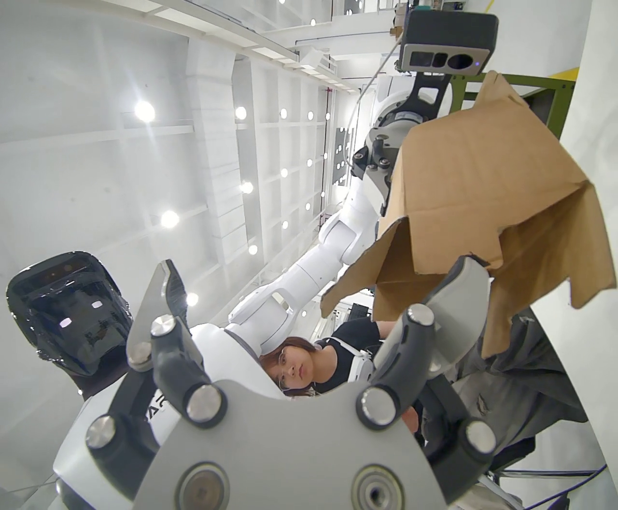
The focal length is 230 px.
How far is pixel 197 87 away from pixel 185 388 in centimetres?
495.4

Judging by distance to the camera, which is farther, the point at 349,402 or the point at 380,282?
the point at 380,282

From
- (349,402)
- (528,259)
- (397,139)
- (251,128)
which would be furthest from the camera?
(251,128)

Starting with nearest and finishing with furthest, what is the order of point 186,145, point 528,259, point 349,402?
point 349,402 < point 528,259 < point 186,145

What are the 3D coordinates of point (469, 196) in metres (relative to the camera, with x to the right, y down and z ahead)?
(0.089, -0.026, 0.112)

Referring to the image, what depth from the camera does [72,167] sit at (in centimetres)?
319.8

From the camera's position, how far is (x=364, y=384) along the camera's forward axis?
6.0 cm

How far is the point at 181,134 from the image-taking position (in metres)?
4.107

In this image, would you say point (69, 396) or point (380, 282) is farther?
point (69, 396)

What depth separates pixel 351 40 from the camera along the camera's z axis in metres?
4.142

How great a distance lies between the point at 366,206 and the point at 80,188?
14.805ft

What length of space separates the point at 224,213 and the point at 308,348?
14.331ft

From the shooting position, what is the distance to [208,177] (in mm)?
4371

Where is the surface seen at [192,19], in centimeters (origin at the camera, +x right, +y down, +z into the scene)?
(-148.2, -330.2, 308.7)

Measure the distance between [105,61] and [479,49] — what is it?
4829 mm

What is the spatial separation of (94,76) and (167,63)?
115.0cm

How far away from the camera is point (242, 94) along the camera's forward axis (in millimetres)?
4628

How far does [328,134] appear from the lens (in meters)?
6.949

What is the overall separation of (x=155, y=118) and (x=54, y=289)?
4.526 meters

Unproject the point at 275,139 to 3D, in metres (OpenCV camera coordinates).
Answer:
(-0.511, -2.555, 5.434)

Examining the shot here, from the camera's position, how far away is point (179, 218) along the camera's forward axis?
4321mm

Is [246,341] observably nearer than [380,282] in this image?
No

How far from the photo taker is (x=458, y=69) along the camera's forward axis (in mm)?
166
